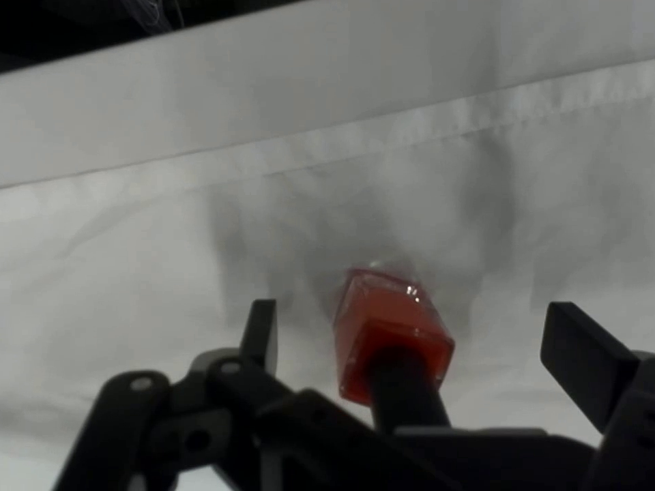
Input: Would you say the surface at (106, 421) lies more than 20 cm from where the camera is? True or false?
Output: False
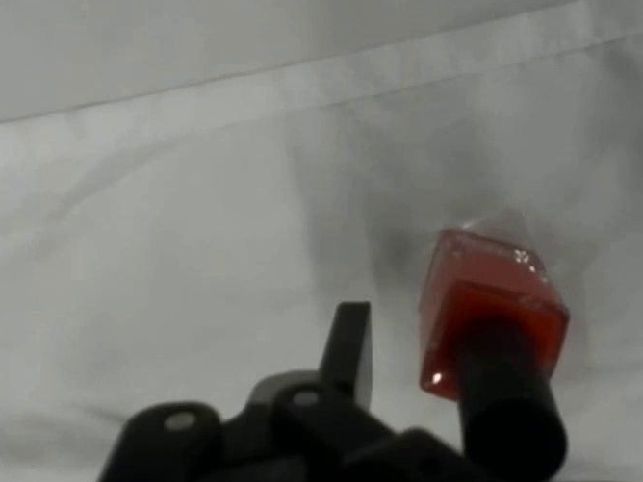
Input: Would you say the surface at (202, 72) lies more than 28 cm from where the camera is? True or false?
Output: False
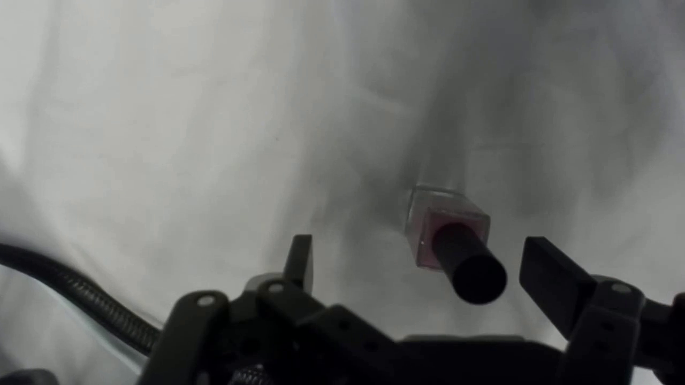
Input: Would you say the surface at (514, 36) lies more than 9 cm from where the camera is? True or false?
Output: True
